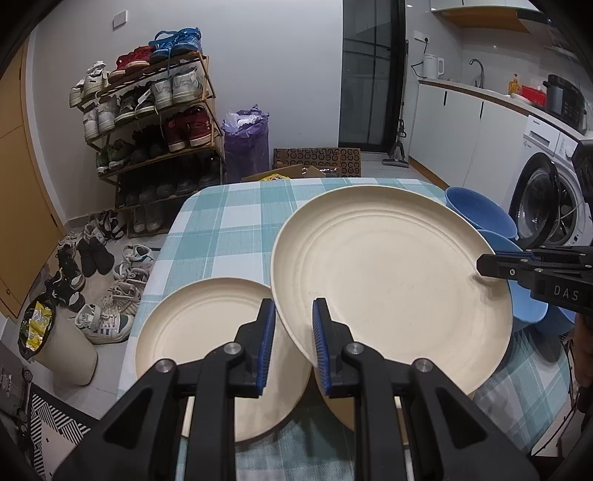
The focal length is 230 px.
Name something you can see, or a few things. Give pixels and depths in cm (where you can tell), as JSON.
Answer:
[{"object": "shoe rack", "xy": [152, 118]}, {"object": "washing machine", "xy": [548, 207]}, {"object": "bin", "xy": [62, 344]}, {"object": "large cream plate", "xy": [389, 273], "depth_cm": 16.9}, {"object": "checked tablecloth", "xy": [222, 229], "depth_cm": 40.2}]

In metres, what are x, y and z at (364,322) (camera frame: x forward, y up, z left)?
(0.142, -0.052, -0.047)

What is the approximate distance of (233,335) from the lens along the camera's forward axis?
24.0cm

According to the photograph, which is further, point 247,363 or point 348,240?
point 348,240

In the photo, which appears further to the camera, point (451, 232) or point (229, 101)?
point (229, 101)

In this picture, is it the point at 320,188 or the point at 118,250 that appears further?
the point at 118,250

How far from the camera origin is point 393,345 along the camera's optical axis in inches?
5.08

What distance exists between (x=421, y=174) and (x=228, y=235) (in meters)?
1.99

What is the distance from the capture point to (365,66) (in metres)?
1.38

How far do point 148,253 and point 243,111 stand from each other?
30.05 inches

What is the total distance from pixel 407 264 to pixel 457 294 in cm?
5.3

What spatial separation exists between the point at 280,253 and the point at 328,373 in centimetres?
9.8

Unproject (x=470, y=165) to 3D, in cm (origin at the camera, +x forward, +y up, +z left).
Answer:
(115.9, 56.1, -121.7)

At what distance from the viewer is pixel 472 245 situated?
0.17m

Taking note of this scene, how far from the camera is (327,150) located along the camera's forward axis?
3.836ft

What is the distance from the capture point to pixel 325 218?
19.2 centimetres

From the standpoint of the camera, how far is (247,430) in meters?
0.15

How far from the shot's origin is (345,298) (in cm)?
15.5
